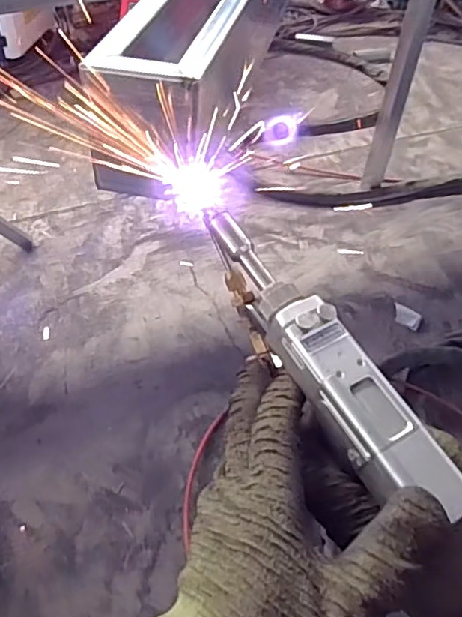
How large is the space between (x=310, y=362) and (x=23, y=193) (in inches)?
55.20

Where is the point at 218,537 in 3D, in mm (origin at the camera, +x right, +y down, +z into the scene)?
(-8, 116, 304)

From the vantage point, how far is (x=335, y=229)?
5.019ft

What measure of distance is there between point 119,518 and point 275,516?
0.792 m

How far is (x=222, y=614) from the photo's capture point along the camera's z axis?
0.926 feet

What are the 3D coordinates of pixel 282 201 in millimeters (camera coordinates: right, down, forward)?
(135, -300, 1569)

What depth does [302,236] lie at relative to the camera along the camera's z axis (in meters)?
1.513

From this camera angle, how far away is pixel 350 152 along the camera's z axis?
173.4 centimetres

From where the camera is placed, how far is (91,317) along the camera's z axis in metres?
1.273

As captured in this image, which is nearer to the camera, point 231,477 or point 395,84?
point 231,477

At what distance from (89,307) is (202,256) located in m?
0.310

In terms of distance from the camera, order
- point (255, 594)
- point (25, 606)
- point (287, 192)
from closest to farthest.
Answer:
point (255, 594)
point (25, 606)
point (287, 192)

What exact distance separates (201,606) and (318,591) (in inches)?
2.29

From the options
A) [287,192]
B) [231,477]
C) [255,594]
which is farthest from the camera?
[287,192]

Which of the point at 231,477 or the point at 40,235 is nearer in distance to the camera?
the point at 231,477

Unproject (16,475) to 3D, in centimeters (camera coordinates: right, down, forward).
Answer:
(-39.7, 30.2, 103.4)

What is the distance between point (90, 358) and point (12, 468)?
27.0 centimetres

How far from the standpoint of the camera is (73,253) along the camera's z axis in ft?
4.611

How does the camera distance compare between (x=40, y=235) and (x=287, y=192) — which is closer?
(x=40, y=235)

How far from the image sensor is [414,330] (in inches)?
52.39

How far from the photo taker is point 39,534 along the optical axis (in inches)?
38.58

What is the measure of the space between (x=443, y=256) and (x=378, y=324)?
0.309 metres

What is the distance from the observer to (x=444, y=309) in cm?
138.8
